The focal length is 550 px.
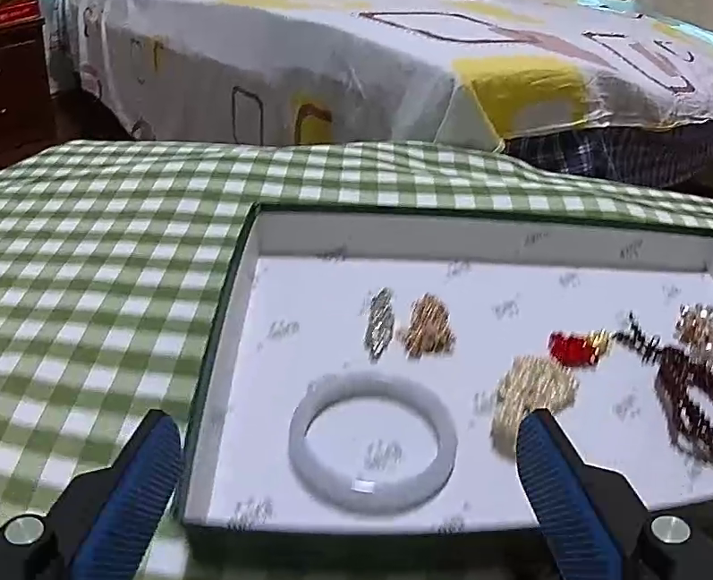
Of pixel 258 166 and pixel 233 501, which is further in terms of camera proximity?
pixel 258 166

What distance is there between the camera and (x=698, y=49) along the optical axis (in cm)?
117.0

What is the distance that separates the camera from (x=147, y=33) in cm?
108.1

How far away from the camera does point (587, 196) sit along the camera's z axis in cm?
40.7

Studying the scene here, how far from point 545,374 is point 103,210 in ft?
1.053

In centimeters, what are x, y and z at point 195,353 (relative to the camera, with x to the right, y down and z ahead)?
(-8.0, 3.2, 26.6)

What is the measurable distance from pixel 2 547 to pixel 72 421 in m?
0.175

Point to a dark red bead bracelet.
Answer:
[705,408]

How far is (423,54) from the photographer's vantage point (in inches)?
21.37

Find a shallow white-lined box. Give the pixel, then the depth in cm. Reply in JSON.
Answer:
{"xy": [495, 238], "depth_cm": 33.6}

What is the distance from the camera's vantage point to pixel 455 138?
1.755 ft

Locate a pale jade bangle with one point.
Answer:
(374, 457)

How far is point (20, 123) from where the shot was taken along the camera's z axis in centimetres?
169.6

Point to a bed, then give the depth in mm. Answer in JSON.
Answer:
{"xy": [396, 59], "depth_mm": 556}

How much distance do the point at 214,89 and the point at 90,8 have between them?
3.278 ft

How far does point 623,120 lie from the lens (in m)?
0.711

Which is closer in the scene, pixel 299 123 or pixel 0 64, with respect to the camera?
pixel 299 123

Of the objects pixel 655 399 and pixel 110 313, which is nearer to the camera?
pixel 655 399

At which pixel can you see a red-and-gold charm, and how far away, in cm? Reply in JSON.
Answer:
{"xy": [575, 347], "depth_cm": 27.0}

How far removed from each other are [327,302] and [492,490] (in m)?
0.138

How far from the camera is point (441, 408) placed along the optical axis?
234 mm

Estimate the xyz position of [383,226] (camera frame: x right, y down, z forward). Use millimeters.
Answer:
(16, -38, 330)
